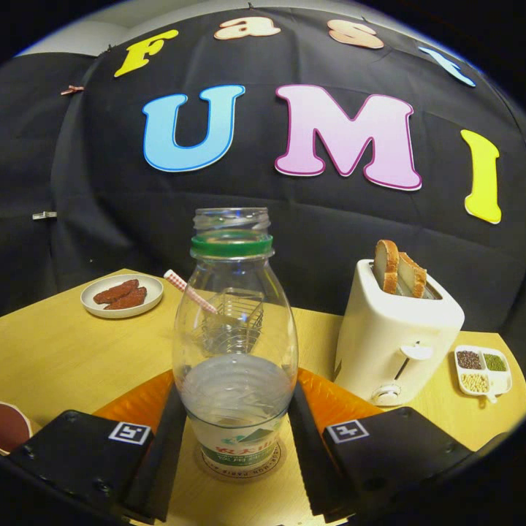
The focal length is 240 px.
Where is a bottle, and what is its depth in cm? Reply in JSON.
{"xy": [234, 333], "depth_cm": 9.0}
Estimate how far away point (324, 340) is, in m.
0.389
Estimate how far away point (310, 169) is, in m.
0.468
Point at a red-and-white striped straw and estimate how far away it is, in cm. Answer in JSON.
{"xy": [175, 280], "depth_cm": 29.8}
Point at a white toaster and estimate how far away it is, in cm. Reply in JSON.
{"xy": [399, 329], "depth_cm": 18.0}
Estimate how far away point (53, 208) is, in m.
0.754
